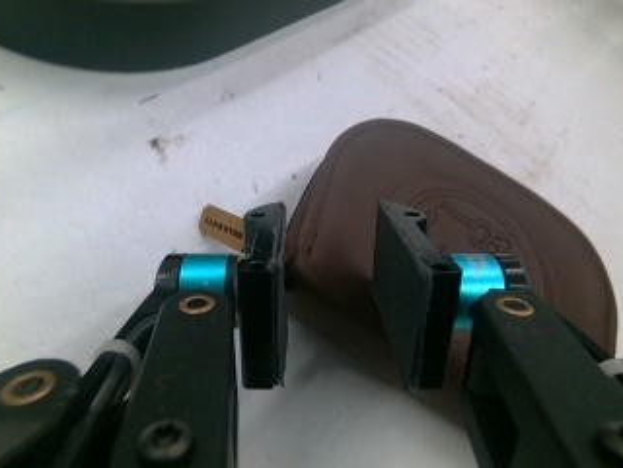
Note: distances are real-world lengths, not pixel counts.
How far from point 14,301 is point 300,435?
0.09 meters

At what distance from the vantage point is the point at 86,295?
0.389 feet

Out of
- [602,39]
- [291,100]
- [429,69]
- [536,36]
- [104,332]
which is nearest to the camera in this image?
[104,332]

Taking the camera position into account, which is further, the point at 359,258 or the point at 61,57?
the point at 61,57

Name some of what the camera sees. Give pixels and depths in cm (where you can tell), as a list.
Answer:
- small tan tag (220, 225): 13.8 cm
- pouch (485, 215)

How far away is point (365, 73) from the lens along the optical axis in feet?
0.69

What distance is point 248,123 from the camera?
0.559ft

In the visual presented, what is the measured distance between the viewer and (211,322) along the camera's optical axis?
66 millimetres

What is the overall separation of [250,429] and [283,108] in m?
0.13

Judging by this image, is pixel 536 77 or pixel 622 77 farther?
pixel 622 77

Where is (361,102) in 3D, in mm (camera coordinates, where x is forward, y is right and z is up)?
(198, 23, 61)

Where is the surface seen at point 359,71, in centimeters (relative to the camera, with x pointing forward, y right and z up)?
(21.0, 2.3, 8.1)

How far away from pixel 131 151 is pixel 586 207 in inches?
8.23

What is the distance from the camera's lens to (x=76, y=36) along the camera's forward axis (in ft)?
0.48

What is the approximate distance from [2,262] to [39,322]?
0.071 ft

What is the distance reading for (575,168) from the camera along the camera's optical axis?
225mm

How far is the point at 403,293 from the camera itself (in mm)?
88

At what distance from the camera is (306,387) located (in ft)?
0.41
